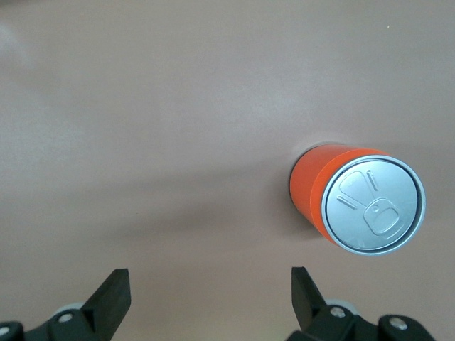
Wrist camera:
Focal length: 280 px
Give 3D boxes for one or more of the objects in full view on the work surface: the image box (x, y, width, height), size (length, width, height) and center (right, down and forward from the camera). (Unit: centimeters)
- orange soda can: [289, 144, 137, 111]; [17.9, 16.0, 20.2]; [22.6, 3.9, 53.0] cm

